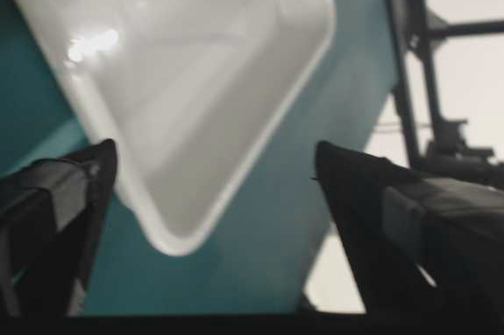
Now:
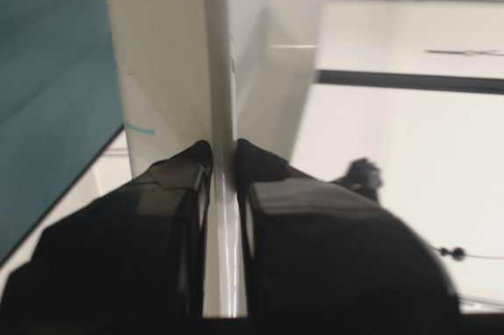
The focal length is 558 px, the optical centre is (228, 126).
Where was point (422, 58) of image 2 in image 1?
out of view
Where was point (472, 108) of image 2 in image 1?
out of view
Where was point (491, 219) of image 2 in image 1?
out of view
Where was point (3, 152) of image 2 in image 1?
[322, 118]
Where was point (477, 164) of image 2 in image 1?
out of view
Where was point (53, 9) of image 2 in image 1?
out of view
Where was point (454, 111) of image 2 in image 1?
out of view
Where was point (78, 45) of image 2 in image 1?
[361, 6]
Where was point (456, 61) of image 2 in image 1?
out of view
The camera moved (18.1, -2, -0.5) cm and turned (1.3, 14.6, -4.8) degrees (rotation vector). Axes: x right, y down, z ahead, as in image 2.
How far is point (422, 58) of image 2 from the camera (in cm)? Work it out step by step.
In image 1: out of view, so can't triangulate
Depth ≈ 133.9 cm
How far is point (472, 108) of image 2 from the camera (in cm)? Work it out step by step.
In image 1: out of view, so can't triangulate
Depth ≈ 138.0 cm
